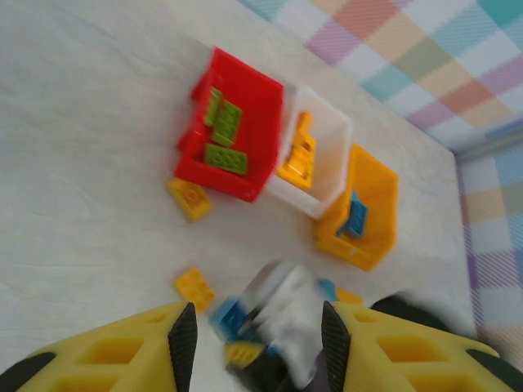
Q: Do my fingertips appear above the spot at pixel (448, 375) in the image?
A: yes
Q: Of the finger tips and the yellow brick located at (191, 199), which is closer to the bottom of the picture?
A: the finger tips
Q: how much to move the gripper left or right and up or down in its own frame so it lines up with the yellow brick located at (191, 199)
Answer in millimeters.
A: left 83; down 111
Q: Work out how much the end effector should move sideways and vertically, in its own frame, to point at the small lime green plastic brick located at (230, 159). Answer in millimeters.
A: left 38; down 80
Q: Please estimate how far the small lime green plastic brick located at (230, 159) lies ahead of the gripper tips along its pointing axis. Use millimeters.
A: 366
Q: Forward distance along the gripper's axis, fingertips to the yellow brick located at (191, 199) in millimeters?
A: 301
